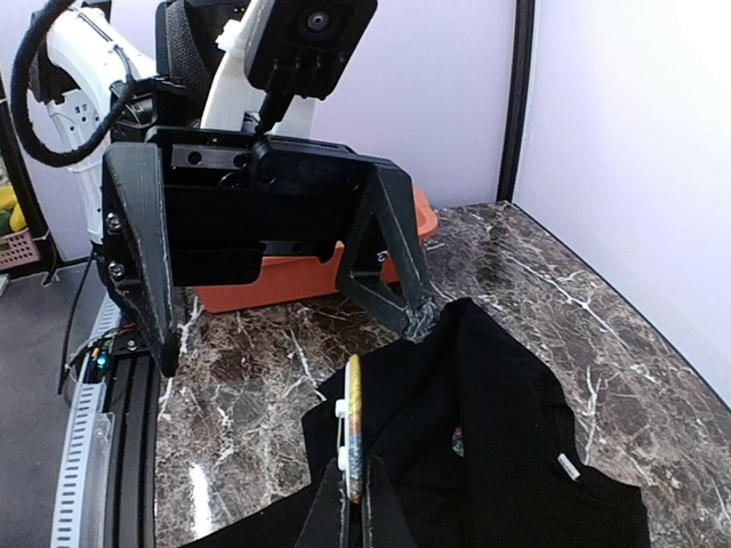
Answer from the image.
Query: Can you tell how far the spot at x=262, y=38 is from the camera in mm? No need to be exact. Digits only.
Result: 112
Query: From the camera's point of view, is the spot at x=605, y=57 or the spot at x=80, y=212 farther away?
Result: spot at x=80, y=212
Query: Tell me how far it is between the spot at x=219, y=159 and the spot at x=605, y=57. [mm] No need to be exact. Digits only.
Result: 674
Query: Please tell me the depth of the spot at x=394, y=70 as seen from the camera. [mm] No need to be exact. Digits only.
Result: 661
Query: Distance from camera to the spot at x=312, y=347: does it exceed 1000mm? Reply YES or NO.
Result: NO
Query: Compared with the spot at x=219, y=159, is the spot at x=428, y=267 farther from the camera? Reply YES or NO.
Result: YES
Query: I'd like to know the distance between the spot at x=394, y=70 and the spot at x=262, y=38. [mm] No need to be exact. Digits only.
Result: 636
